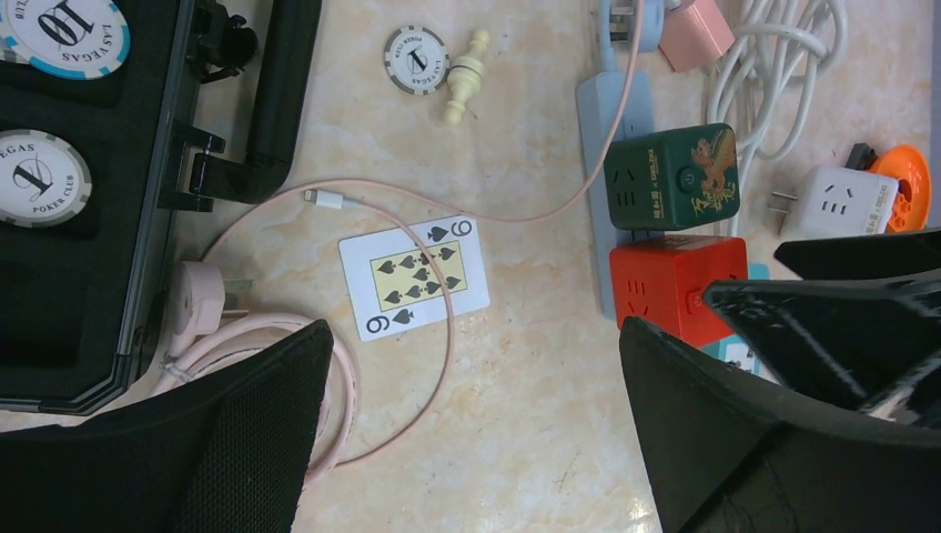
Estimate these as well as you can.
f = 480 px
At its longest, the card near (393, 283) measures roughly 87mm.
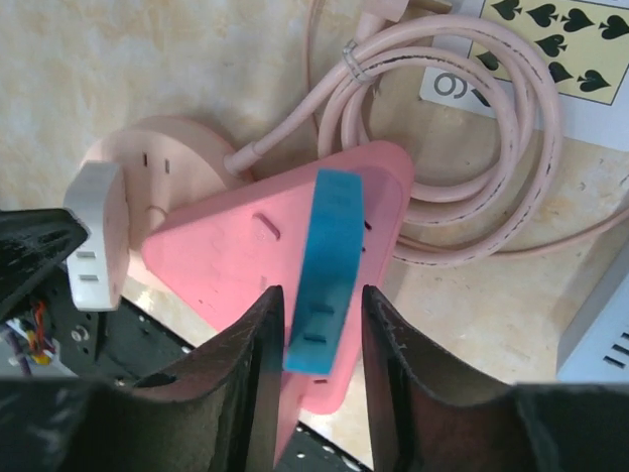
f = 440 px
At its longest, the pale blue power strip near (337, 220) measures roughly 68mm.
